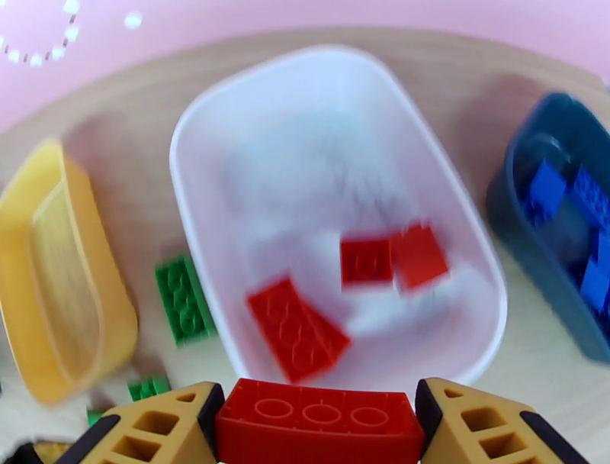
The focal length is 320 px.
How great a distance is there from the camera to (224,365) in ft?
0.754

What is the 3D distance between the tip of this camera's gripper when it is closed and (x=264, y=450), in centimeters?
2.9

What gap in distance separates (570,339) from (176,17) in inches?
20.09

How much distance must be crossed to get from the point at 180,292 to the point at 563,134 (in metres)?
0.372

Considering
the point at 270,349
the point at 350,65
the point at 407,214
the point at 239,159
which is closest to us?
the point at 270,349

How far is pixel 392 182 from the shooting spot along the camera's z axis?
24.5 centimetres

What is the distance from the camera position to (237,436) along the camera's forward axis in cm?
6.6

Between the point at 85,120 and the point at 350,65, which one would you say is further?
the point at 85,120

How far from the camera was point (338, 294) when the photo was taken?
9.14 inches

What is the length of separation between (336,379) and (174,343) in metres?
0.134

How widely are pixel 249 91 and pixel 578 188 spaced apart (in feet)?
0.986

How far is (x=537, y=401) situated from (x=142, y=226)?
0.389 metres

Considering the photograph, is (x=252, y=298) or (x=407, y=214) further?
(x=407, y=214)

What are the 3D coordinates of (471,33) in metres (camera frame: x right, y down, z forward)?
(0.183, -0.240, 0.276)

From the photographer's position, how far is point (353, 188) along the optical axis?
0.811 ft

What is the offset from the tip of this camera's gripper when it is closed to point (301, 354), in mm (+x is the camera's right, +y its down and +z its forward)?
(-10, 19, 95)

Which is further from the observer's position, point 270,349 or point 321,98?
point 321,98

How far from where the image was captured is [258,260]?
0.790ft

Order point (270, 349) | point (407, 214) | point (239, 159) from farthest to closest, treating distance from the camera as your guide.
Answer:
1. point (239, 159)
2. point (407, 214)
3. point (270, 349)

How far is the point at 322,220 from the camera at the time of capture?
0.244 meters

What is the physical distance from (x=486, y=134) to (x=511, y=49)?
0.158m

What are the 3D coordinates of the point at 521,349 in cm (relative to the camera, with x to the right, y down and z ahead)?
(17.2, 9.1, 21.2)

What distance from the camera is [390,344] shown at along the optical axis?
0.221 m

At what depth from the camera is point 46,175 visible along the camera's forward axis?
0.254 meters

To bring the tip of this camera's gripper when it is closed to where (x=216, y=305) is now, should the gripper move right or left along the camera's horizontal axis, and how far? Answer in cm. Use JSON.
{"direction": "left", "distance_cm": 5.7}

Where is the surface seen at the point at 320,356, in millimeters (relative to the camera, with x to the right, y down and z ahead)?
(4, 69, 185)

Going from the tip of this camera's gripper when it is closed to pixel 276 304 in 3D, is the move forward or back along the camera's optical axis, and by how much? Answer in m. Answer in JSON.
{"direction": "forward", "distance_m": 0.102}
